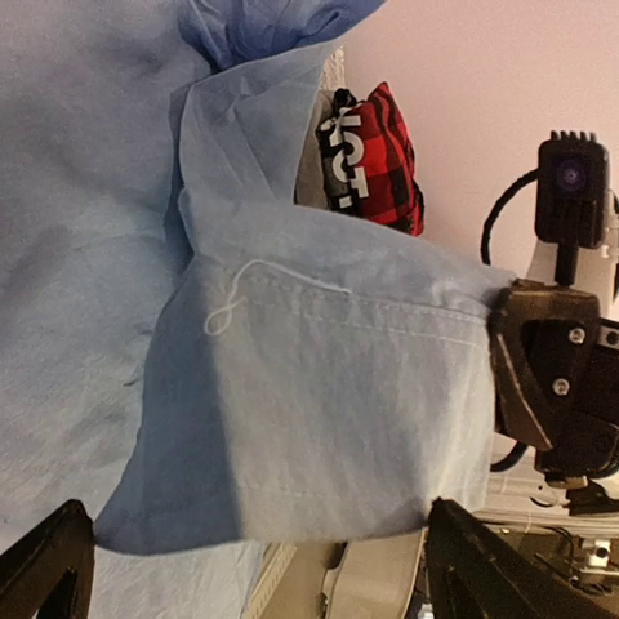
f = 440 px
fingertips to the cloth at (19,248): 120 mm
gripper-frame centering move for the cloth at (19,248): left: 85 mm, up: 45 mm
